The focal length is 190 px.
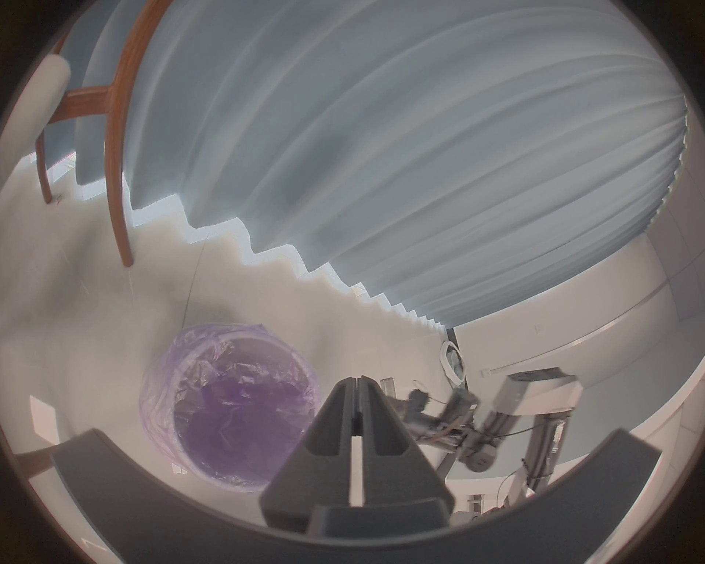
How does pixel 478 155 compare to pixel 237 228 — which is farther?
pixel 237 228

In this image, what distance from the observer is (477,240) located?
656mm

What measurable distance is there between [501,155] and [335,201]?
451mm

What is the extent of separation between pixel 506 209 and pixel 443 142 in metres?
0.330

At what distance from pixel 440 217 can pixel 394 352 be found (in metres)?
0.742

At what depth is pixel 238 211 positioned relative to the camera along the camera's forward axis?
1.593 feet

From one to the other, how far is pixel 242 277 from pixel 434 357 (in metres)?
1.527

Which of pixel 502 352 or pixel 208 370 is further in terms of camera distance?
pixel 502 352

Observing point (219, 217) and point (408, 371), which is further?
point (408, 371)

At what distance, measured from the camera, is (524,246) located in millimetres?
684

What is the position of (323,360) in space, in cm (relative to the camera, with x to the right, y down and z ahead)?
(-10.1, 27.3, 63.8)

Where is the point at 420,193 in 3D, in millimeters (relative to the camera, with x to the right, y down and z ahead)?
(171, -226, 442)

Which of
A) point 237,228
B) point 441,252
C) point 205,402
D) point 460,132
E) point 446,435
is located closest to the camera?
point 205,402

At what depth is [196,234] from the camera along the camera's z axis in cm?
43.8

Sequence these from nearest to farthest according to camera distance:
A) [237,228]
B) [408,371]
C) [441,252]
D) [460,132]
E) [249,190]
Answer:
1. [460,132]
2. [249,190]
3. [237,228]
4. [441,252]
5. [408,371]

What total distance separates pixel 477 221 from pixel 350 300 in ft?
2.009

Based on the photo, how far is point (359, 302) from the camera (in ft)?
3.067

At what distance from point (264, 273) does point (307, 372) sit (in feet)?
1.321

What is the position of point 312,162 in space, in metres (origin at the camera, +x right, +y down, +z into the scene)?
(-0.086, -0.258, 0.364)

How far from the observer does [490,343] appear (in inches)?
65.33

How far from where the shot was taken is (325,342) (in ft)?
2.233

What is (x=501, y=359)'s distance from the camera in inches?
60.86

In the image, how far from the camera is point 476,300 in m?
1.248
